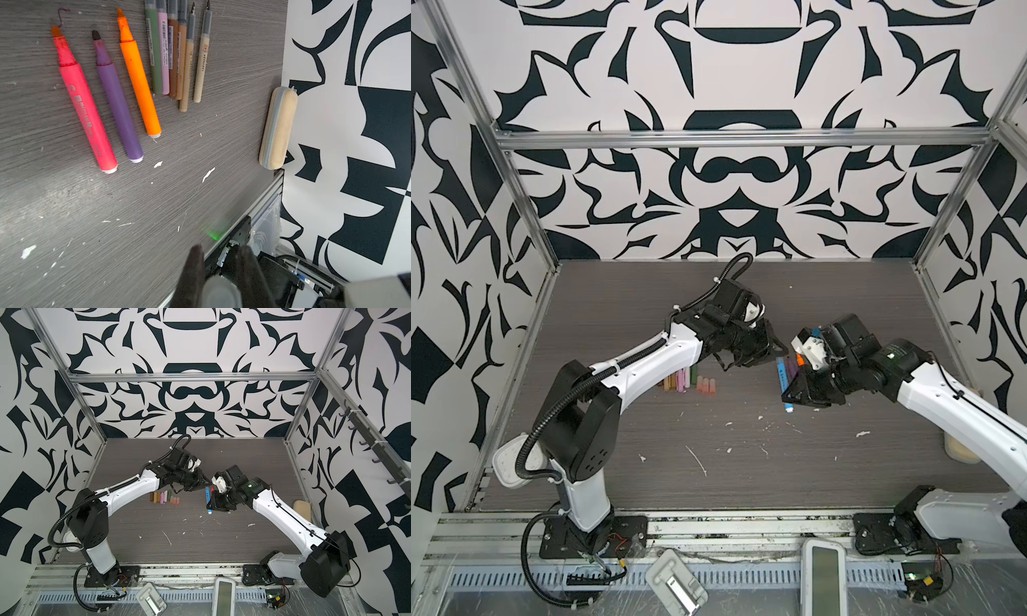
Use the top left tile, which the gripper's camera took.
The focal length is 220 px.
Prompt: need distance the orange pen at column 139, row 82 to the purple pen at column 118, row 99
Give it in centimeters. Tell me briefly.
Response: That's roughly 2.7 cm.

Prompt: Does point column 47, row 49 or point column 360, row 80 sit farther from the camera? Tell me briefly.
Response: Point column 360, row 80, I'd say.

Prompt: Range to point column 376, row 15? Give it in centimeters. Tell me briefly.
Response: Somewhere near 41.0 cm.

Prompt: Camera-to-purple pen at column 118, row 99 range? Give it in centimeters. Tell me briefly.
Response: It's about 21.1 cm away.

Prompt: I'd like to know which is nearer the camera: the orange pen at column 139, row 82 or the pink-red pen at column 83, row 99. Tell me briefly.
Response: The pink-red pen is in front.

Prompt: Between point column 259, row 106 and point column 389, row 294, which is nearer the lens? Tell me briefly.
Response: Point column 389, row 294 is closer.

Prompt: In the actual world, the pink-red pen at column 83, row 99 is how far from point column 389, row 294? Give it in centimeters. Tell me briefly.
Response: About 22.0 cm apart.

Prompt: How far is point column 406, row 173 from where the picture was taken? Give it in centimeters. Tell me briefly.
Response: I'd say 47.3 cm.

